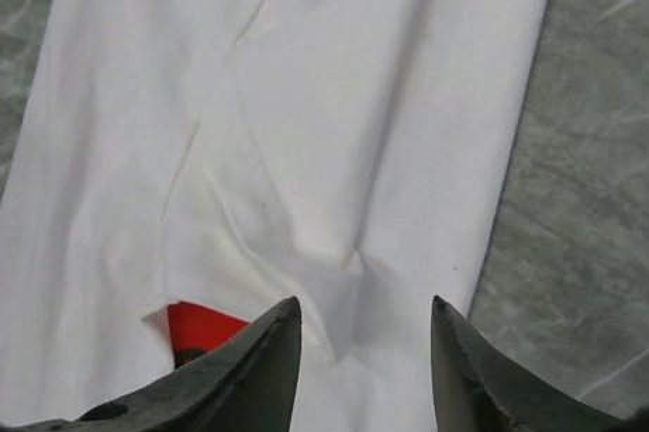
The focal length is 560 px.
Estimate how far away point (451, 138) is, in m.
0.279
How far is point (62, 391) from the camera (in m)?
0.300
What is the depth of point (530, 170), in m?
0.280
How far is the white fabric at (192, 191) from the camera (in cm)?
30.5
